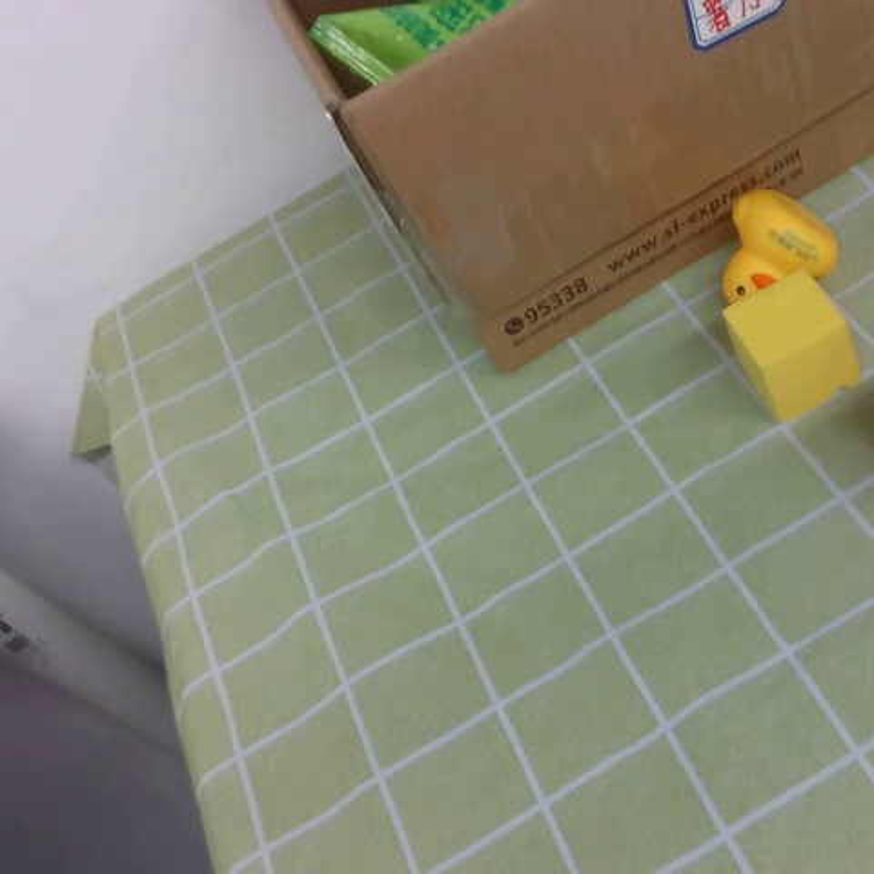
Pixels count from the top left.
**Can you confirm whether the yellow block at 791,335 is narrower than 90mm?**
Yes.

**The camera is staying still. Which way should the yellow block at 791,335 move so it's centred from side to side in the photo?**
Left.

